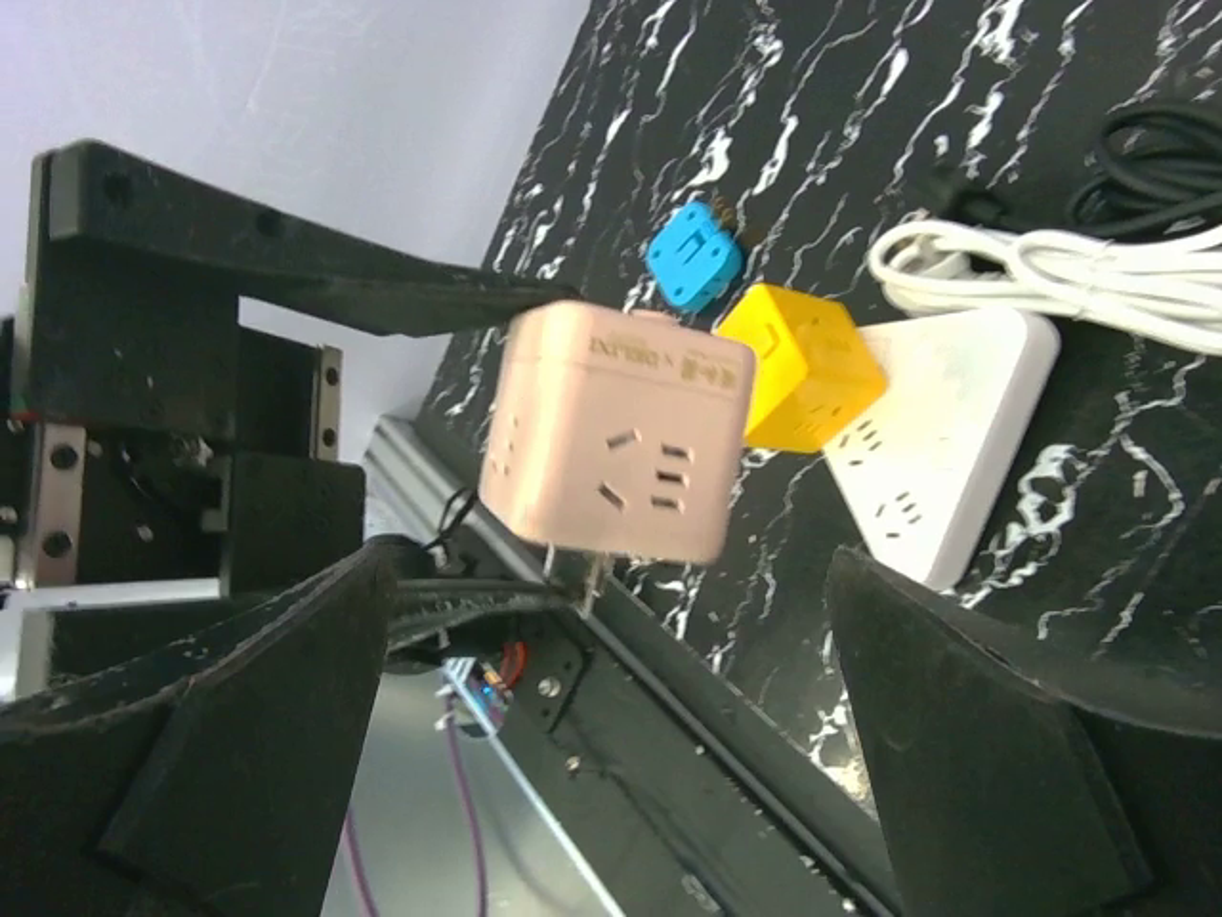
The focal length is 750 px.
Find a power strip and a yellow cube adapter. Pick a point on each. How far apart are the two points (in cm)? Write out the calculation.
Power strip: at (923, 459), depth ~ 34.5 cm
Yellow cube adapter: at (821, 377), depth ~ 33.8 cm
Offset in the image plane ~ 6.1 cm
Depth offset = 34.5 - 33.8 = 0.7 cm
Straight-line distance = sqrt(offset in the image plane**2 + depth offset**2) = sqrt(6.1**2 + 0.7**2) = 6.1 cm
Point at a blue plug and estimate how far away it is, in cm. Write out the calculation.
Pixel: (694, 258)
Edge pixels: (661, 290), (722, 229)
Size in the image = sqrt((722 - 661)**2 + (290 - 229)**2) = 86 px
Physical size ~ 5.7 cm
Distance = focal length * physical size / size in the image = 750 * 5.7 / 86 = 49.7 cm
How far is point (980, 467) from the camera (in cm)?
32.7
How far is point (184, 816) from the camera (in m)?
0.078
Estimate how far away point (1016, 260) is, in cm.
32.9
